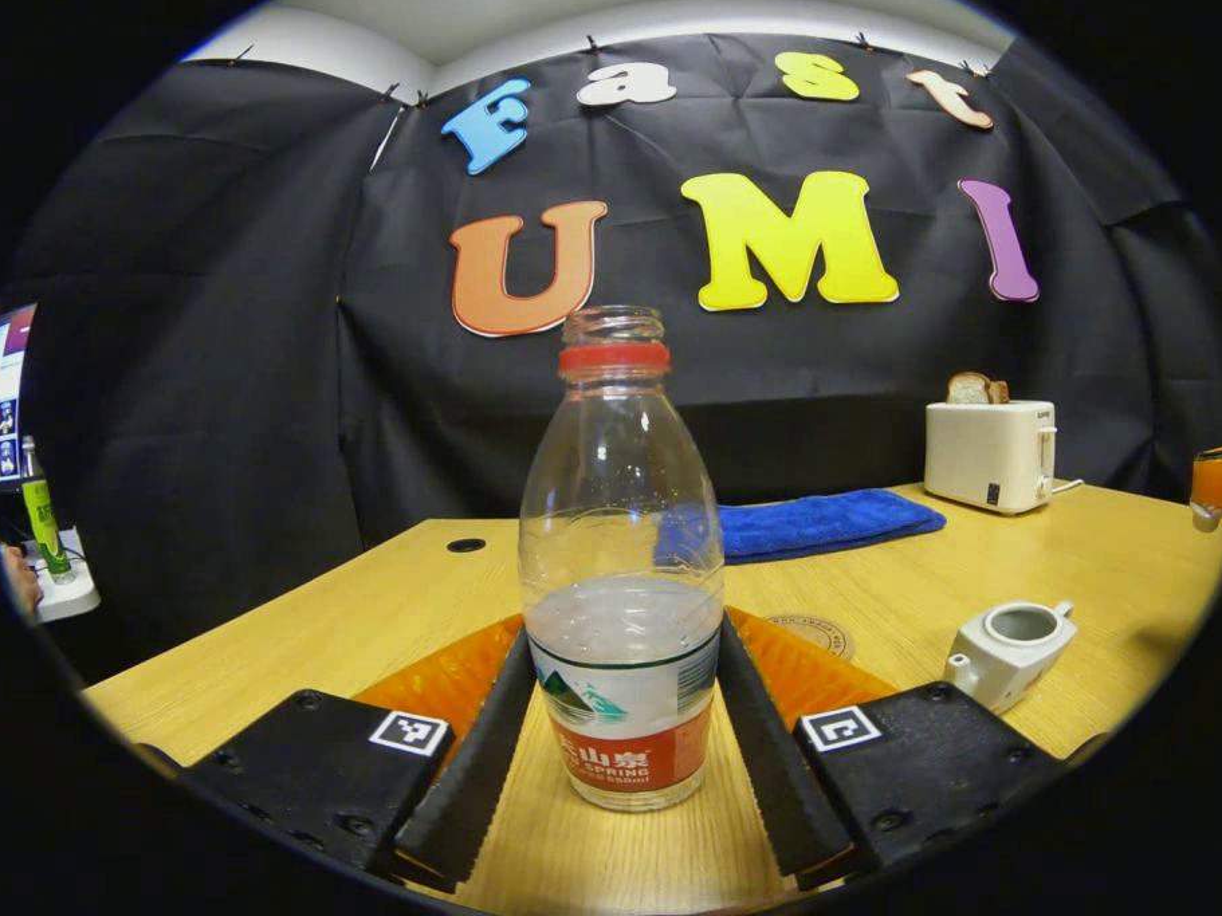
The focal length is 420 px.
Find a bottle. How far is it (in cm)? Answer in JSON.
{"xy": [619, 549], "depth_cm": 9.9}
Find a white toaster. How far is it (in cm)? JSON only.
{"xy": [989, 437], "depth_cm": 39.6}
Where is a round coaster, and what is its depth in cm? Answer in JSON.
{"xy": [816, 629], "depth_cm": 24.9}
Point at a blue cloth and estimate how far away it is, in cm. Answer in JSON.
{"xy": [840, 522], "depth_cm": 41.8}
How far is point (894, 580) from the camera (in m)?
0.300
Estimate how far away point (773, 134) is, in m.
0.581
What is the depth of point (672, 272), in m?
0.631
